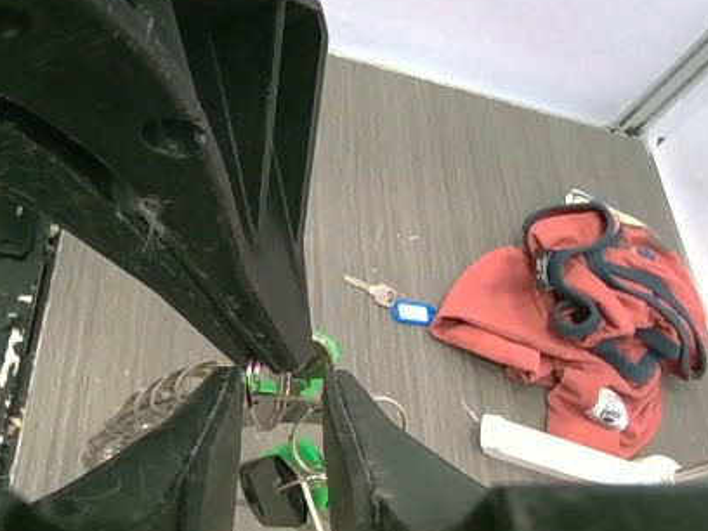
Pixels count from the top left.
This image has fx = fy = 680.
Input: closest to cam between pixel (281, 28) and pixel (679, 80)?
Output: pixel (281, 28)
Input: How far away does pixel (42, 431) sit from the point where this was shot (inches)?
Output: Close to 18.1 inches.
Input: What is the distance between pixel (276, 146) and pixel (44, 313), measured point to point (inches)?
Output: Close to 16.8 inches.
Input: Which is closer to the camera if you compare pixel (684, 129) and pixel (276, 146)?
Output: Pixel (276, 146).
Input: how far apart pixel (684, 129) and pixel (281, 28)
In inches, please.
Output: Close to 36.4 inches.
